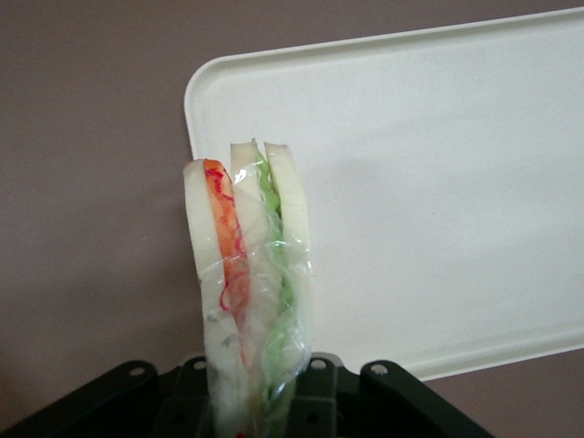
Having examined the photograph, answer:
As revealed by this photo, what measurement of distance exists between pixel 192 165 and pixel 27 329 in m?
0.206

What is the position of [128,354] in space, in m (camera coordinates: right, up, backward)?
(-0.126, -0.104, -0.271)

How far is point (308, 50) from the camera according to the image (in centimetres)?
26.0

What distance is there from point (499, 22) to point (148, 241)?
1.037ft

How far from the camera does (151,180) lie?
26.5cm

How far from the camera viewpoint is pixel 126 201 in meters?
0.265

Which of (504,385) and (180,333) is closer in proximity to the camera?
(180,333)

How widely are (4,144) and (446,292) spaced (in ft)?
1.158

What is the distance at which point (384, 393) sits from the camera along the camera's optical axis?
10.4cm

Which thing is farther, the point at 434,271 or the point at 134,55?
the point at 434,271

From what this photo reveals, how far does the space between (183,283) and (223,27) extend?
0.193 metres

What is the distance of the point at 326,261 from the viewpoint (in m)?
0.276

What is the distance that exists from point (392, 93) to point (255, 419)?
245 millimetres

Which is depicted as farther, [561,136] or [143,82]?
[561,136]

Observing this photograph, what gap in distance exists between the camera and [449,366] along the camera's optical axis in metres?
0.287

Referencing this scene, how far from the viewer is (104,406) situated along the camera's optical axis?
0.099m

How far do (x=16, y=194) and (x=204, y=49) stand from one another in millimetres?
174

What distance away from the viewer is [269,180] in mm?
167

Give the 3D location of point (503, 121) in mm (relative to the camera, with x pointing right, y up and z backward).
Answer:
(169, 78, -283)

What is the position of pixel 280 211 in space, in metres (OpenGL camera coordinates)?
(-0.005, 0.003, -0.155)

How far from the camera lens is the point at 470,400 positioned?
294 millimetres
